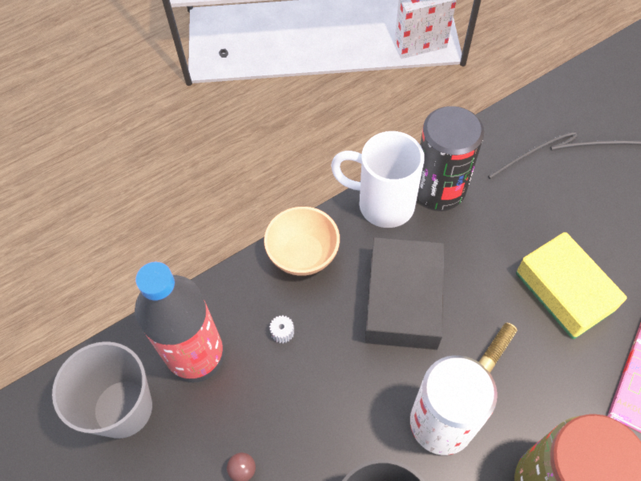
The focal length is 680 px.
Estimate depth: the spot at pixel 425,260. (Unit: centimetres) Format: JSON -> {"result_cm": 75.5}
How far off is the spot at pixel 114,269 from whoever took this picture in centimetres? Format: JSON -> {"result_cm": 184.4}
what is distance of the box near 405,293 to the camera
(Unit: centimetres) Format: JSON -> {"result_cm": 73.7}
Taking depth into account, what's the distance between the mug near 389,163 and the can near 452,404 in centimetres? Format: JSON -> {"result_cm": 32.3}
i need the depth for the mug near 389,163
(Unit: centimetres) Format: JSON -> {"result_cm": 81.7}
Does the bottle near 178,323 appear deeper in the image than the spot at pixel 104,160? Format: JSON -> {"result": false}
Find the real distance, not the image one, between the bottle near 178,323 and the spot at pixel 594,249. (Unit: centimetres) Format: JSON -> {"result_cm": 49.1}
If I'm looking through this camera, how far away is the can near 452,404 in centimetres? Format: JSON -> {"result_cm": 59.7}
